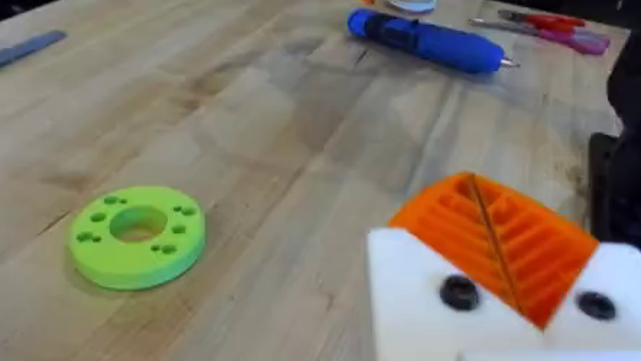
What's the range from the camera to the spot at pixel (433, 264)?
5in.
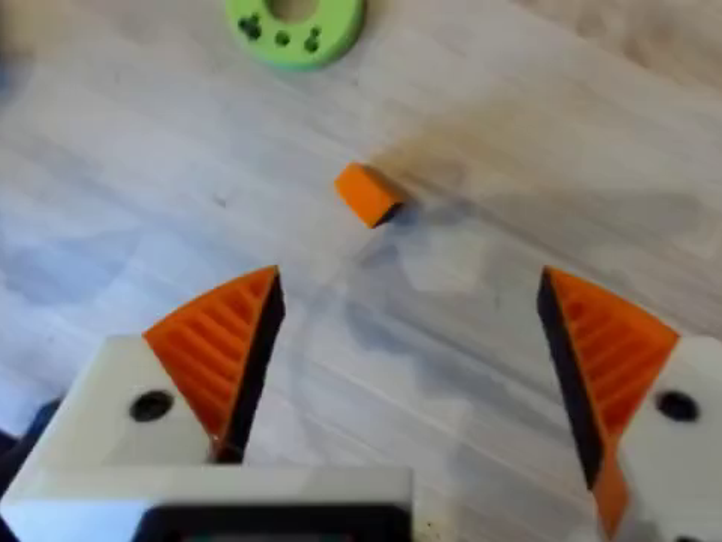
What's the range from the camera to the spot at pixel (504, 178)?
14in.
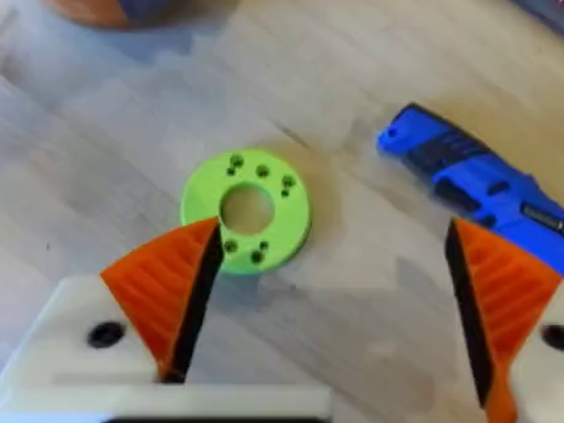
What's the range from the camera to the spot at pixel (282, 170)?
13in.
